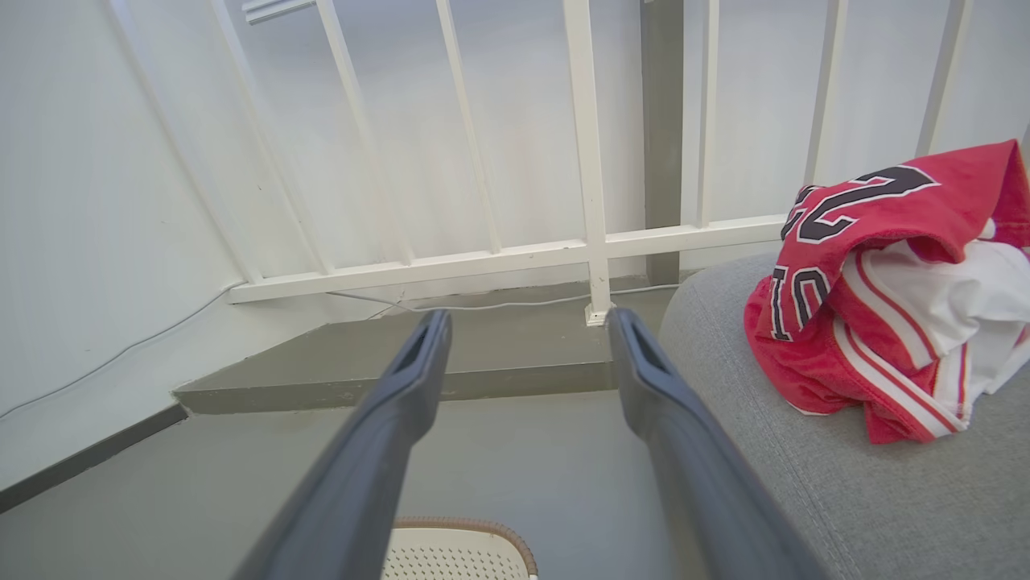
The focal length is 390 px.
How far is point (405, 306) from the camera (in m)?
1.118
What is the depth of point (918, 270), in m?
0.215
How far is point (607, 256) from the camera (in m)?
0.794
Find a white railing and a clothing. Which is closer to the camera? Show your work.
White railing: at (727, 232), depth ≈ 74.3 cm
Clothing: at (888, 308), depth ≈ 22.5 cm
Comparison: 22.5 < 74.3
Answer: clothing
